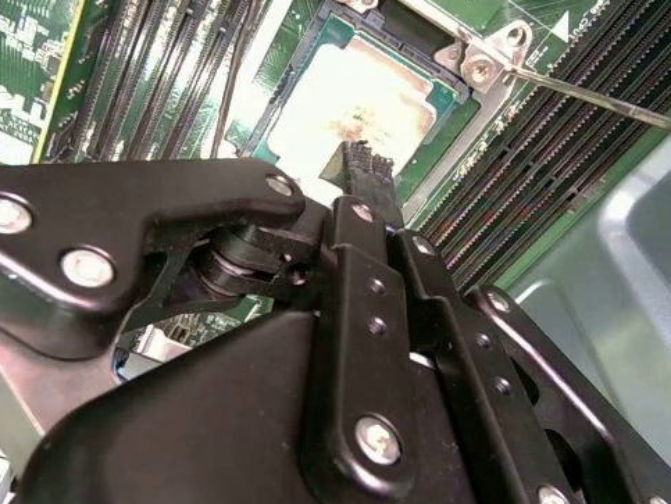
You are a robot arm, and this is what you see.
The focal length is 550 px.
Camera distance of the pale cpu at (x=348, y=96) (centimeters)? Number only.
16.9
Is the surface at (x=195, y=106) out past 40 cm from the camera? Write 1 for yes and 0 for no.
0
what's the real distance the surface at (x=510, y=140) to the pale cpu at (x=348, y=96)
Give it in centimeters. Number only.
5.7
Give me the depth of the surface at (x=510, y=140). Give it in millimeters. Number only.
184
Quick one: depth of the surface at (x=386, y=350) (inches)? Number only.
3.3
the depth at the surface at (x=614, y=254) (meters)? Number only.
0.185
